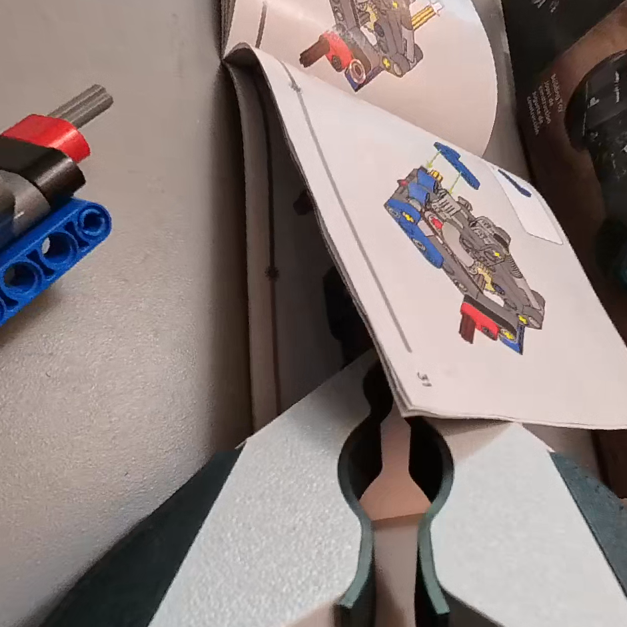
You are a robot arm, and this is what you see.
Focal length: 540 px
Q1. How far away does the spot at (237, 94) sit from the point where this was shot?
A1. Approximately 0.173 metres.

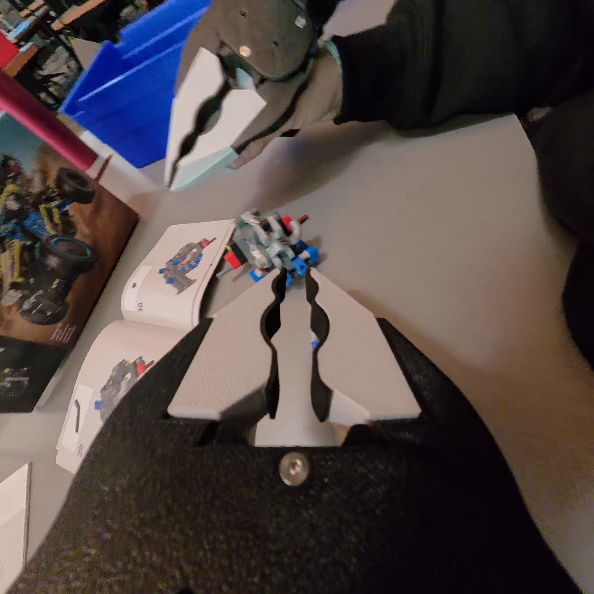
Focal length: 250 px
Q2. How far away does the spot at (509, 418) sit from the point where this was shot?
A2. Approximately 0.136 metres.

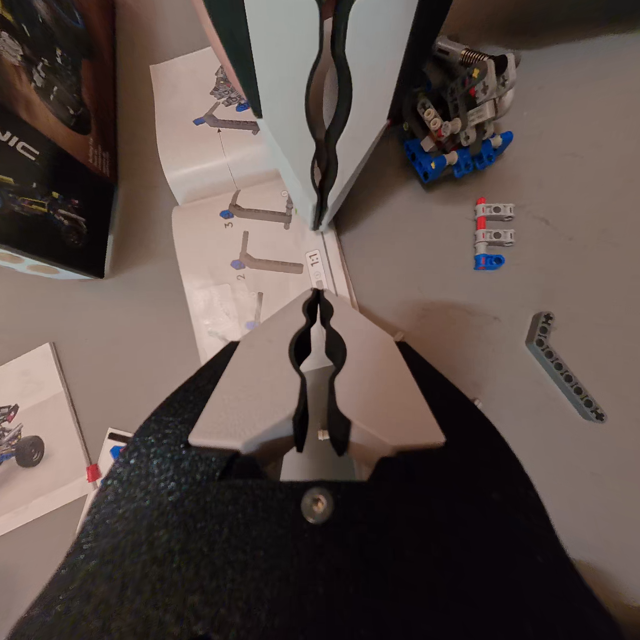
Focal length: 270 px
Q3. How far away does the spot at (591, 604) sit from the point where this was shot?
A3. Approximately 0.042 metres.

